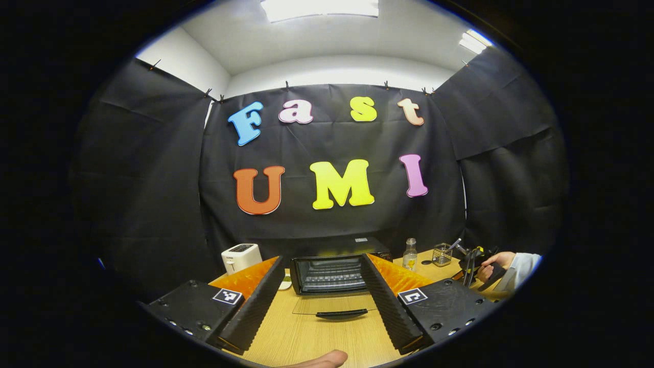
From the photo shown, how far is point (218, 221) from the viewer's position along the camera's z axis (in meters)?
0.777

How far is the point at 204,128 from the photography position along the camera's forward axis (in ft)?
2.659

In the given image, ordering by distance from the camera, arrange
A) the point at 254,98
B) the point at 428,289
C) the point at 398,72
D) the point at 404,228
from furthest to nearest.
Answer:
the point at 398,72, the point at 254,98, the point at 404,228, the point at 428,289

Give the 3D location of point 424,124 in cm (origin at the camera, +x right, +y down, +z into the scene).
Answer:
(71.0, -50.3, 92.1)

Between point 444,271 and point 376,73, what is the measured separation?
171.4cm

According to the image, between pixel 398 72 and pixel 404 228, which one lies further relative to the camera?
pixel 398 72

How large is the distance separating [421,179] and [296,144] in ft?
2.552

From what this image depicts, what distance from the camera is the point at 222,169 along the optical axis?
82.4 centimetres

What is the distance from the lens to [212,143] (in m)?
0.818

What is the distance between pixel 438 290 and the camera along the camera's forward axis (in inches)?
2.18

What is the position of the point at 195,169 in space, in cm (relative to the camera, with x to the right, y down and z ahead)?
(-74.5, -11.4, 71.6)

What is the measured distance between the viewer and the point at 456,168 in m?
0.838

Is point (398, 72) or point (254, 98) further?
point (398, 72)

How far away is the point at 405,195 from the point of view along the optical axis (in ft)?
2.760

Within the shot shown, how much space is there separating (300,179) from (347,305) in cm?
71.4

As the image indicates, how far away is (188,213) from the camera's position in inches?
24.99

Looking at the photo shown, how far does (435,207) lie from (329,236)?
2.206ft

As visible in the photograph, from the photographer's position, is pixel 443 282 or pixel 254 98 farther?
pixel 254 98

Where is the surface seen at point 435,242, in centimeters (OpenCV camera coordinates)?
(68.6, 39.0, 79.2)

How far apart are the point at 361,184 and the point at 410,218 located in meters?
0.364

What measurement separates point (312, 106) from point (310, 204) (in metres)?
0.715

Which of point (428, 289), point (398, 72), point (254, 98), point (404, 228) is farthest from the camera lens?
point (398, 72)

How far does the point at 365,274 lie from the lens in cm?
12.8
